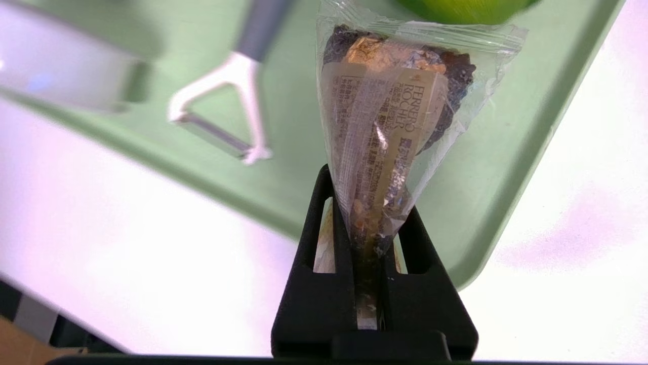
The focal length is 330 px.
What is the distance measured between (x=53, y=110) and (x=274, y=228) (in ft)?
0.608

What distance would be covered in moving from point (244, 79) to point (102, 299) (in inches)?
7.47

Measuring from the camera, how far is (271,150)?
208mm

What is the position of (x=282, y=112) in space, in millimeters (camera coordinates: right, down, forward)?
(-28, -47, 206)

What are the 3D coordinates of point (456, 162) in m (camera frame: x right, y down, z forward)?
(0.074, -0.014, 0.188)

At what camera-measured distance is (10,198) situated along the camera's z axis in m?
0.247

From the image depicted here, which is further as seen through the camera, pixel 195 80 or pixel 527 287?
pixel 195 80

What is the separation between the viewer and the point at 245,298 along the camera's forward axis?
21.7 centimetres

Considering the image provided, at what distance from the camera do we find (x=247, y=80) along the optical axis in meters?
0.198

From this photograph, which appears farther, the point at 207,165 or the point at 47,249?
the point at 47,249

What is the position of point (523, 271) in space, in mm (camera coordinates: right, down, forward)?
(111, 48, 184)

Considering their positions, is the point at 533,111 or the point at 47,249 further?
the point at 47,249

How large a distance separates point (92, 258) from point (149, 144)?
96mm

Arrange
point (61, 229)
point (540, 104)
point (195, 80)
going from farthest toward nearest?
point (61, 229), point (195, 80), point (540, 104)

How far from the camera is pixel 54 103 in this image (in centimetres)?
23.6

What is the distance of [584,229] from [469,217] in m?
0.060

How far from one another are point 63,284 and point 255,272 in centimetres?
15.5

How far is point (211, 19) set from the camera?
0.212m

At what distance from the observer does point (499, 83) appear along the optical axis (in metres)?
0.180

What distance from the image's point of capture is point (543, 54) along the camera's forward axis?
17.6 centimetres

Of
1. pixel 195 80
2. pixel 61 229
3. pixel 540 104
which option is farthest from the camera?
pixel 61 229

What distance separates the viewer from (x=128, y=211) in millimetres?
230

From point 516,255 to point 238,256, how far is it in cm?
16.8
